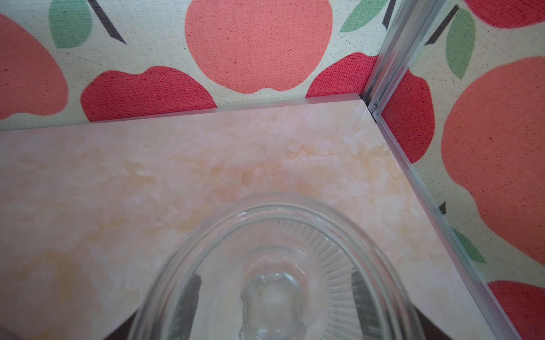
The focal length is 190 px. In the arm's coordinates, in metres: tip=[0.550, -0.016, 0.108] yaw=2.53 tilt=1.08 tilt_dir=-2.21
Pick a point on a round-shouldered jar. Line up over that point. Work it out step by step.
Round-shouldered jar: at (280, 235)
Spot straight below the gripper: (270, 288)
Gap right in the image: about 0.010 m
Gap up in the image: about 0.043 m
Image right, in the arm's axes = (cos(yaw), sin(yaw)) = (cos(2.53), sin(2.53)) = (-0.819, 0.574)
Image up, in the arm's axes = (-sin(yaw), cos(yaw)) = (-0.574, -0.819)
Move = gap right * image right + gap up * image up = 0.010 * (-0.819, 0.574) + 0.043 * (-0.574, -0.819) = (-0.033, -0.029) m
Target = tip + move = (0.550, -0.016) + (-0.033, -0.029) = (0.517, -0.045) m
Distance to move = sqrt((-0.033)^2 + (-0.029)^2) = 0.044 m
Lined up before moving (within 0.02 m)? 0.044 >= 0.02, so no
